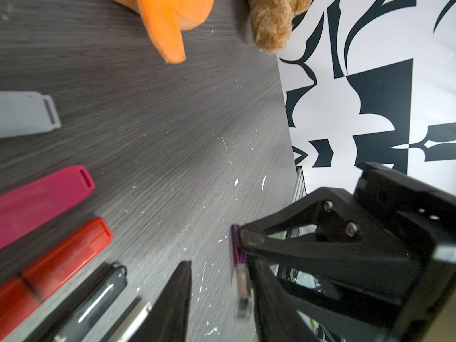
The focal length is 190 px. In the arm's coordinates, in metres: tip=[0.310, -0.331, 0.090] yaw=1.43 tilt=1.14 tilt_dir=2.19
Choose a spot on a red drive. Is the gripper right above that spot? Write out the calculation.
Red drive: pixel (38, 275)
Going straight down, the gripper lands at: (219, 272)
Gap right in the image ≈ -0.052 m
Gap up in the image ≈ 0.002 m
Image right, in the arm's axes = (cos(yaw), sin(yaw)) = (cos(1.43), sin(1.43)) = (0.140, 0.990)
Image up, in the arm's axes = (-sin(yaw), cos(yaw)) = (-0.990, 0.140)
Move = gap right × image right + gap up × image up = -0.052 × (0.140, 0.990) + 0.002 × (-0.990, 0.140) = (-0.009, -0.051) m
Goal = tip + move = (0.310, -0.331) + (-0.009, -0.051) = (0.301, -0.382) m
Distance to move = √((-0.009)² + (-0.051)²) = 0.052 m
Lined up (within 0.02 m)? 0.052 ≥ 0.02, so no
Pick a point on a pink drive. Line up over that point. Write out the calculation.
Pink drive: pixel (14, 219)
Going straight down, the gripper lands at: (219, 272)
Gap right in the image ≈ -0.063 m
Gap up in the image ≈ 0.025 m
Image right, in the arm's axes = (cos(yaw), sin(yaw)) = (cos(1.43), sin(1.43)) = (0.140, 0.990)
Image up, in the arm's axes = (-sin(yaw), cos(yaw)) = (-0.990, 0.140)
Move = gap right × image right + gap up × image up = -0.063 × (0.140, 0.990) + 0.025 × (-0.990, 0.140) = (-0.034, -0.059) m
Goal = tip + move = (0.310, -0.331) + (-0.034, -0.059) = (0.276, -0.390) m
Distance to move = √((-0.034)² + (-0.059)²) = 0.068 m
Lined up before moving (within 0.02 m)? 0.068 ≥ 0.02, so no
